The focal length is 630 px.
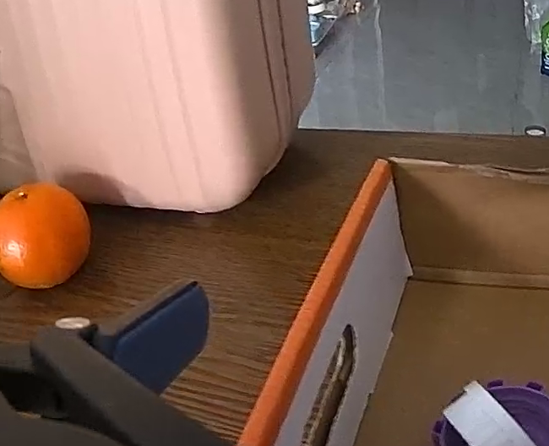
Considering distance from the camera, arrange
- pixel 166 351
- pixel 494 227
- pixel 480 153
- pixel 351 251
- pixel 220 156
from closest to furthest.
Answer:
pixel 166 351
pixel 351 251
pixel 494 227
pixel 220 156
pixel 480 153

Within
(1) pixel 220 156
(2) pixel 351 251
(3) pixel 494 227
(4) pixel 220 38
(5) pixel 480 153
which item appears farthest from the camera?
(5) pixel 480 153

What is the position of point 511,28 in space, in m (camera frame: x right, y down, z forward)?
(1.124, -0.930, 2.778)

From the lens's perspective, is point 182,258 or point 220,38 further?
point 182,258

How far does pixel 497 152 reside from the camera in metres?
0.406

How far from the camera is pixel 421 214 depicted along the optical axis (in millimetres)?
298

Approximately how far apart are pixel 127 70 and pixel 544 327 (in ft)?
0.836

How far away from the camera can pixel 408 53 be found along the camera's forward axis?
270.6 centimetres

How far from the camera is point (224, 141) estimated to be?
350 millimetres

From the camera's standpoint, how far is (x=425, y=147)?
1.398 ft

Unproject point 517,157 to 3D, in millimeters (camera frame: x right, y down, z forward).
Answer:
(160, -42, 396)

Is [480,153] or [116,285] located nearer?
[116,285]

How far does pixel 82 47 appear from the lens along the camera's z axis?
0.341 meters

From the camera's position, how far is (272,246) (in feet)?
1.204

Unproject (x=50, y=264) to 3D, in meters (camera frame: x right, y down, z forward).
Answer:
(-0.129, 0.027, 0.347)

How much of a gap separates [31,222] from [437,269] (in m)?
0.224

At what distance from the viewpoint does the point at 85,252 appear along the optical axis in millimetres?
368

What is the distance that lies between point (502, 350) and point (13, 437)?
0.794 feet

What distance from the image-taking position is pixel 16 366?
0.094 metres

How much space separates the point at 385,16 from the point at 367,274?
315.1cm

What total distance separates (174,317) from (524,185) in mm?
196

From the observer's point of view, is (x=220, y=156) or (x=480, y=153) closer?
(x=220, y=156)

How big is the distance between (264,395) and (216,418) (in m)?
0.096
